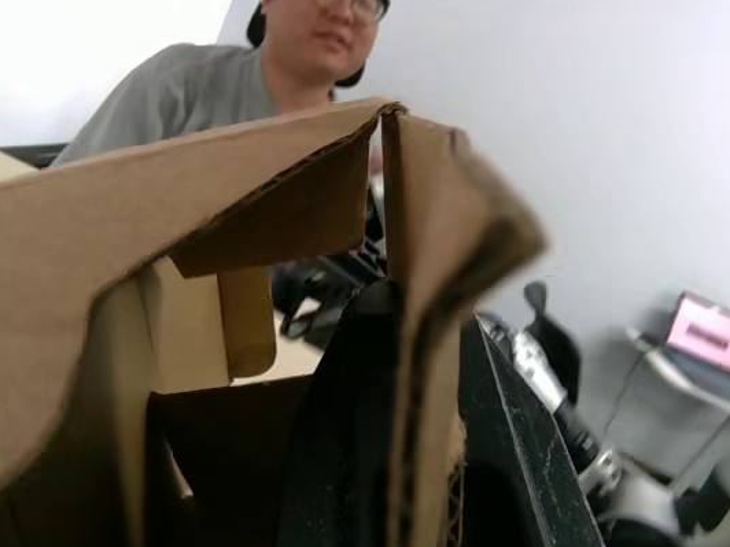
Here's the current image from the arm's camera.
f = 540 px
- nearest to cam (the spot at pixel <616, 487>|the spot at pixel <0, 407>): spot at pixel <0, 407>
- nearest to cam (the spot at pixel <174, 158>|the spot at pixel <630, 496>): spot at pixel <174, 158>
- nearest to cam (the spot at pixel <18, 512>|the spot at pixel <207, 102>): spot at pixel <18, 512>
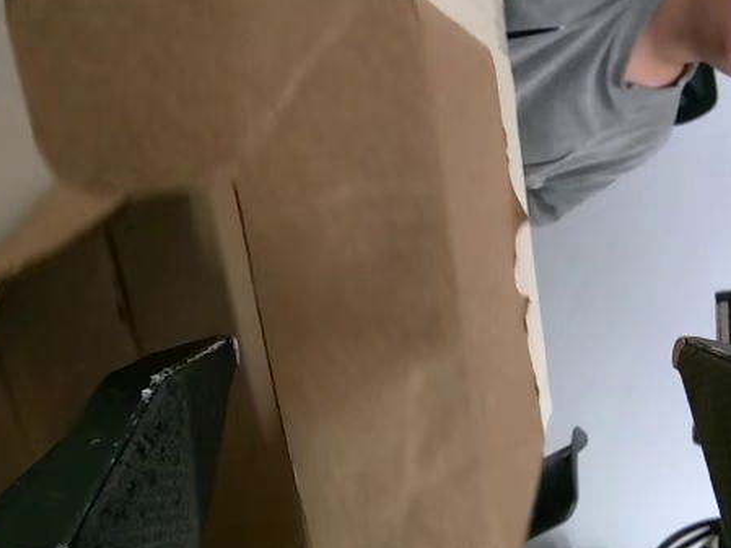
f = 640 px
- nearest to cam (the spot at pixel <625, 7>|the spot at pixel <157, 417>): spot at pixel <157, 417>
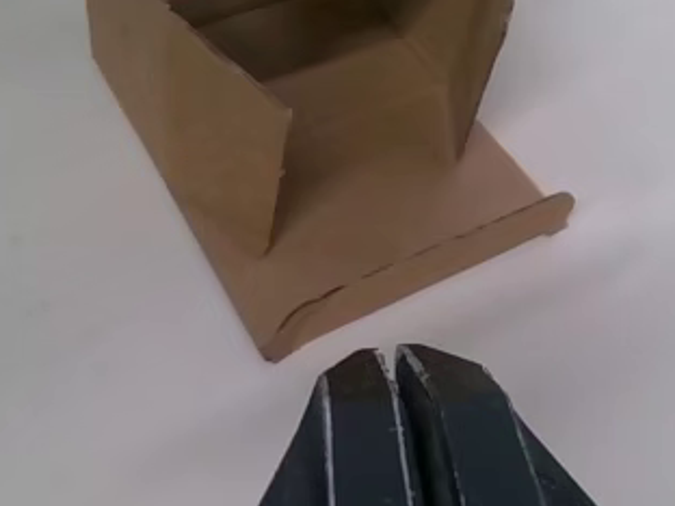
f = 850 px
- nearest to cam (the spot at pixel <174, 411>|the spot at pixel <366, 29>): spot at pixel <174, 411>
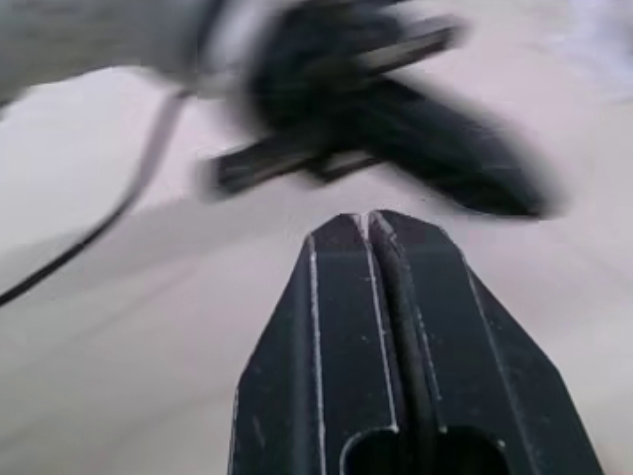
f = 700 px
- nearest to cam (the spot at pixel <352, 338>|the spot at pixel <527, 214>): spot at pixel <352, 338>
